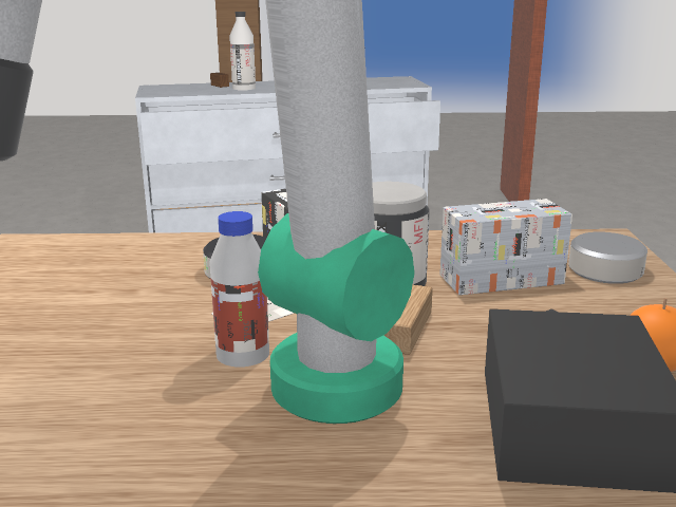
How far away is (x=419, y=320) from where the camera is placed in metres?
0.738

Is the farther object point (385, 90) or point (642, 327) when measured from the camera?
point (385, 90)

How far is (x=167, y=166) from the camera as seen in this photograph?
2.213 m

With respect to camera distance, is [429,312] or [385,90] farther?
[385,90]

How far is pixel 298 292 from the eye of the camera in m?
0.590

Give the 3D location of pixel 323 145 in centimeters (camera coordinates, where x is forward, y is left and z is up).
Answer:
(53.8, 1.0, 7.7)

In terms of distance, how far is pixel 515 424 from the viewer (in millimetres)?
522

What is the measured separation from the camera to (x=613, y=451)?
0.521m

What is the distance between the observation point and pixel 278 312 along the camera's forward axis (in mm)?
798

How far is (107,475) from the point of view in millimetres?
549

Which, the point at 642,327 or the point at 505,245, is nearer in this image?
the point at 642,327

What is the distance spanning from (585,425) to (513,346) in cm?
9.3

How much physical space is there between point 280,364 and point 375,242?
0.138 meters

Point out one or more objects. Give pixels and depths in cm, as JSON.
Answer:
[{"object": "can", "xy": [607, 257], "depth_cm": 85.3}, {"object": "bottle", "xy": [238, 294], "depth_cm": 66.7}, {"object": "box", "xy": [504, 245], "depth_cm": 82.7}]

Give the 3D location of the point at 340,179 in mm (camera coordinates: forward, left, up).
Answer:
(550, -2, 54)

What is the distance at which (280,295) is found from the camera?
61.1cm

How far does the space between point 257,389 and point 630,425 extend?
0.304 m

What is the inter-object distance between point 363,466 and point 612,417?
0.178 m
